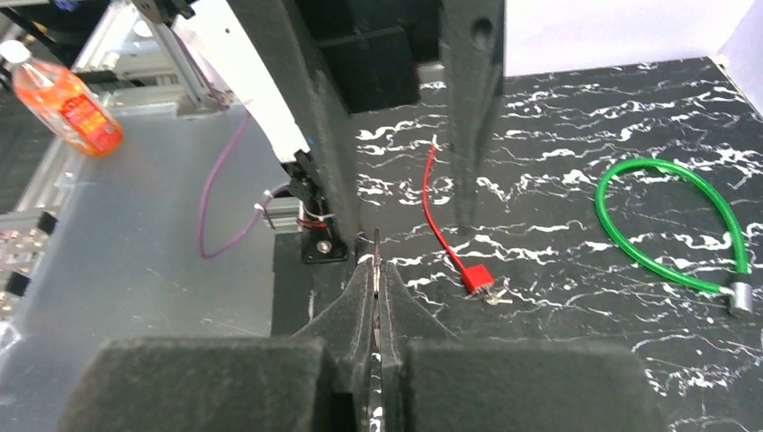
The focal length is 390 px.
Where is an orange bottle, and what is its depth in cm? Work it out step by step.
Pixel: (67, 103)
Opposite edges: (38, 116), (77, 77)
Apparent span = √((77 − 38)² + (116 − 77)²) = 55 px
Real span ≈ 8.7 cm
Distance = focal length × real span / apparent span = 390 × 8.7 / 55 = 61.7 cm
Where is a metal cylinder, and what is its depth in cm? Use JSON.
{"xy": [740, 298], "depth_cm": 48.3}
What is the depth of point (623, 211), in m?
0.581
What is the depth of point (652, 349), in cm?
47.5
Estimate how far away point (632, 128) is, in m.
0.669
